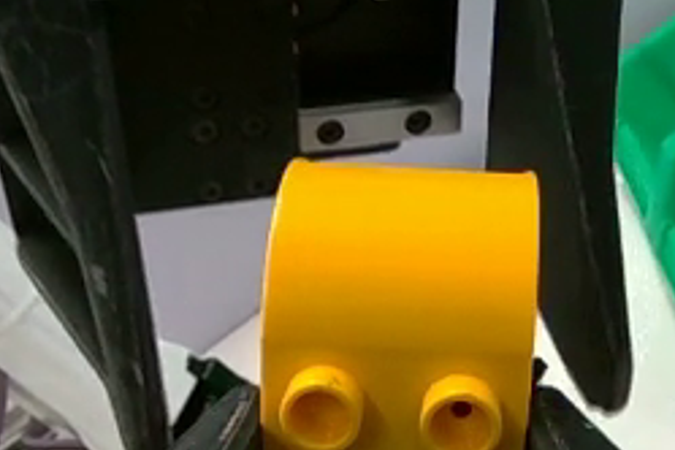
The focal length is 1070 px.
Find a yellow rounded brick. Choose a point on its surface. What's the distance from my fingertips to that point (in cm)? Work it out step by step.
Where the fingertips would meet: pixel (392, 405), depth ≈ 14.9 cm
Yellow rounded brick: pixel (397, 424), depth ≈ 12.5 cm
Ahead = object depth − fingertip depth = 12.5 − 14.9 = -2.4 cm
Right of the fingertips ≈ 0.1 cm
Down from the fingertips ≈ -0.1 cm
Straight-line distance = √(ahead² + right² + down²) = √((-2.4)² + 0.1² + (-0.1)²) = 2.4 cm
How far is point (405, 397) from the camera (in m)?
0.125
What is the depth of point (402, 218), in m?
0.128
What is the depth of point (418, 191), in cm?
13.1
